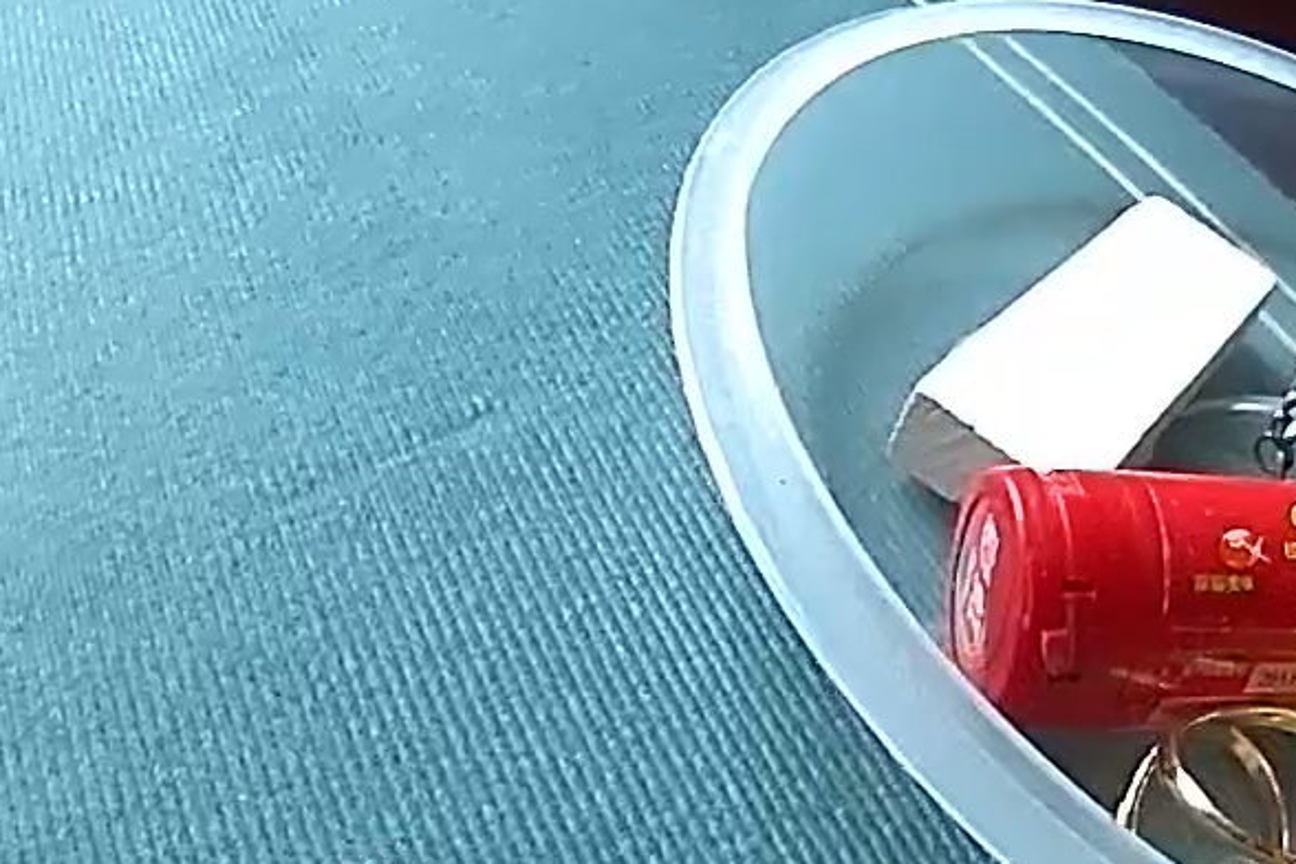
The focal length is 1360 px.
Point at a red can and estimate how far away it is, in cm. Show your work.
Position in the image: (1100, 596)
Opposite edges: (1246, 701), (1253, 479)
Size in the image = √((1253 − 1246)² + (701 − 479)²) = 222 px
Physical size ≈ 2.9 cm
Depth = focal length × physical size ÷ size in the image = 1360 × 2.9 ÷ 222 = 17.8 cm
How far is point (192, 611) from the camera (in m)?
0.164
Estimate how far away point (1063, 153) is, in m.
0.287
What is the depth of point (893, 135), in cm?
24.3
